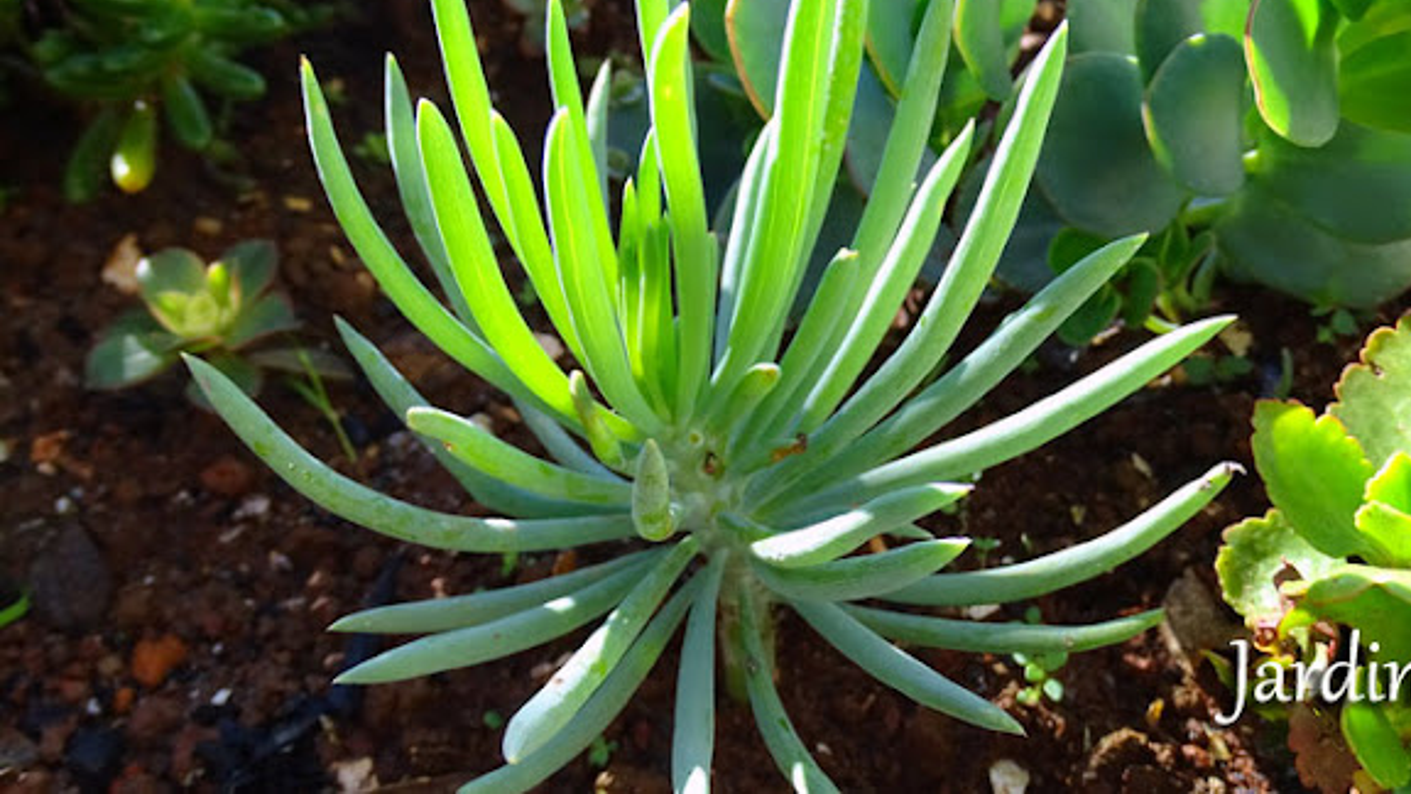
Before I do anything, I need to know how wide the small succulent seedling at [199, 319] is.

roughly 4.9 centimeters

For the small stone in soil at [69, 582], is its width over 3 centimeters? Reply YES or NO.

NO.

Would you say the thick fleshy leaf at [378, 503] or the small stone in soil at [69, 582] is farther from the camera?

The more distant is the small stone in soil.

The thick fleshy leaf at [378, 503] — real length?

Best guess, 8.6 centimeters.

